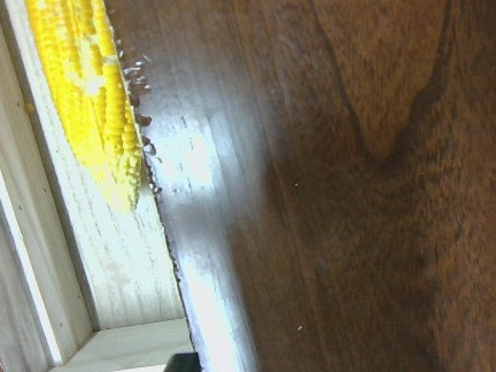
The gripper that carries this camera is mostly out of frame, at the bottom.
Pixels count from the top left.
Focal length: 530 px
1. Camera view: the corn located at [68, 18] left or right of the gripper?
Left.
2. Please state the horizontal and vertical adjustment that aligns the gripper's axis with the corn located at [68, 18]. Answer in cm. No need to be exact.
Left 13 cm; up 12 cm.
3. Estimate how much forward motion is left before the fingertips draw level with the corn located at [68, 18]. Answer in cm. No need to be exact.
Around 10 cm.
